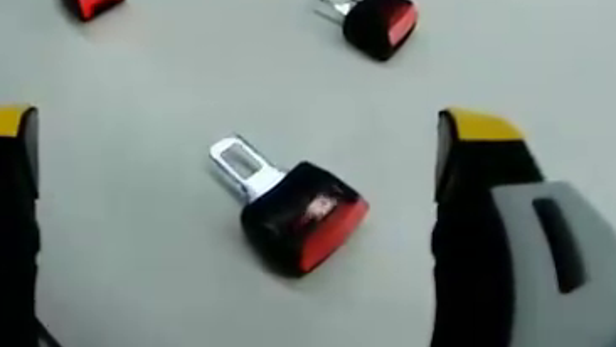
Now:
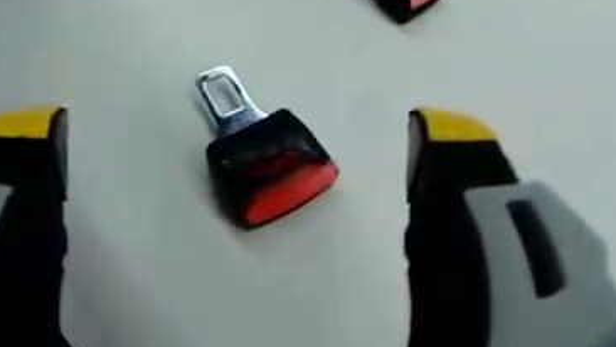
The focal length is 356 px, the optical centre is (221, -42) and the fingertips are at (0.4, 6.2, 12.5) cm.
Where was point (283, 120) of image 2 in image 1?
[308, 172]
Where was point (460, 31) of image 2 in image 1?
[439, 59]
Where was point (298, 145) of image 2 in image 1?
[331, 190]
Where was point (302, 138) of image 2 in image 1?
[332, 184]
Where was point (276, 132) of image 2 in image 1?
[306, 184]
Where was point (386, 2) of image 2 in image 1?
[365, 45]
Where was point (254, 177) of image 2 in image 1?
[297, 230]
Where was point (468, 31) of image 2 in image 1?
[447, 57]
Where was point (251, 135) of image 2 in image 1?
[282, 193]
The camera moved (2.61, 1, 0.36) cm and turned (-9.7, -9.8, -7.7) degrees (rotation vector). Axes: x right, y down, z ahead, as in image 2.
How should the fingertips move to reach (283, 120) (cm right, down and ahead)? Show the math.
In image 1: (308, 172)
Lens distortion: noticeable, but triangulation still works here
With the camera's turn undone = (308, 172) rotated by (9.7, 9.8, 7.7) degrees = (340, 118)
Disparity in x = 340 - 283 = 57 px
Pixels from centre = 340 - 221 = 119 px
Depth = (focal length * move right - pixels from centre * move ahead) / disparity = (356 * 2.61 - 119 * 0.36) / 57 = (929.16 - 42.84) / 57 = 886.32 / 57 = 15.5 cm
Right of the camera ~ 3.0 cm
Down from the camera ~ 7.7 cm
From the fingertips = (right, down, depth) - fingertips = (3.0, 7.7, 15.5) - (0.4, 6.2, 12.5) = (2.6, 1.5, 3.0) cm
Between the fingers? no
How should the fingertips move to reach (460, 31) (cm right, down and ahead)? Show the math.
In image 1: (439, 59)
Lens distortion: too large to triangulate
Estimated depth ~ 20.6 cm
Right of the camera ~ 16.8 cm
Down from the camera ~ 5.1 cm
From the fingertips = (right, down, depth) - fingertips = (16.8, 5.1, 20.6) - (0.4, 6.2, 12.5) = (16.4, -1.1, 8.1) cm
Between the fingers? no
